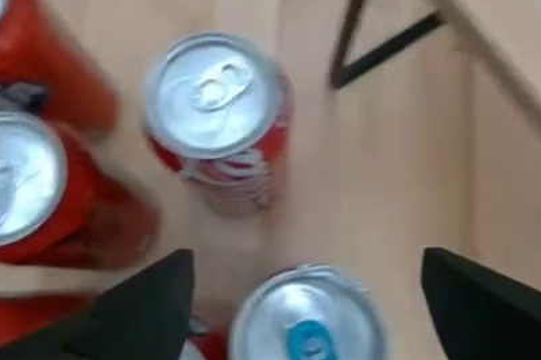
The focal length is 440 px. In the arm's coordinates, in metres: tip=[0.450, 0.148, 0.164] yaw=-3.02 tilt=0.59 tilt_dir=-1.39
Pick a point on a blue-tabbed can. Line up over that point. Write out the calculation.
Blue-tabbed can: pixel (306, 345)
Spot straight below the gripper: (309, 271)
Error right in the image ≈ -0.001 m
Error up in the image ≈ -0.024 m
Image right, in the arm's axes = (cos(yaw), sin(yaw)) = (cos(-3.02), sin(-3.02)) = (-0.993, -0.121)
Image up, in the arm's axes = (-sin(yaw), cos(yaw)) = (0.121, -0.993)
Move = error right × image right + error up × image up = -0.001 × (-0.993, -0.121) + (-0.024) × (0.121, -0.993) = (-0.002, 0.024) m
New position = tip + move = (0.450, 0.148) + (-0.002, 0.024) = (0.448, 0.172) m
Length of the move = √((-0.002)² + 0.024²) = 0.024 m
Lined up already (within 0.02 m)? 0.024 ≥ 0.02, so no
